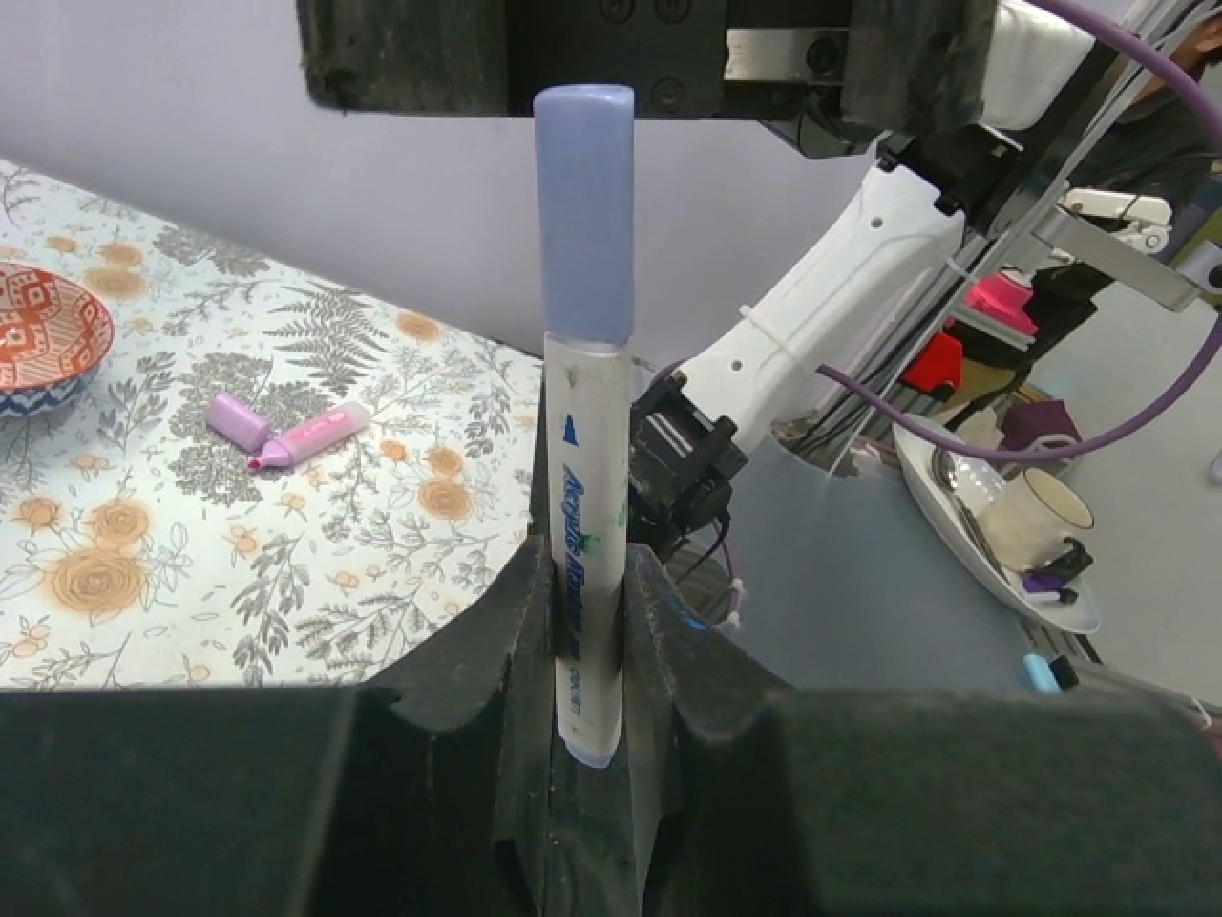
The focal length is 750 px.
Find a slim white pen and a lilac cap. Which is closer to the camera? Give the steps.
Slim white pen: at (583, 123), depth ≈ 8.7 cm
Lilac cap: at (231, 419), depth ≈ 49.0 cm
Depths: 8.7 < 49.0
Answer: slim white pen
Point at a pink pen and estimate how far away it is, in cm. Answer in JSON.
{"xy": [340, 421], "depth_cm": 53.6}
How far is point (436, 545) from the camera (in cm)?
50.9
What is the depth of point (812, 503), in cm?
75.9
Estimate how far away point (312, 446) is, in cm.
51.2
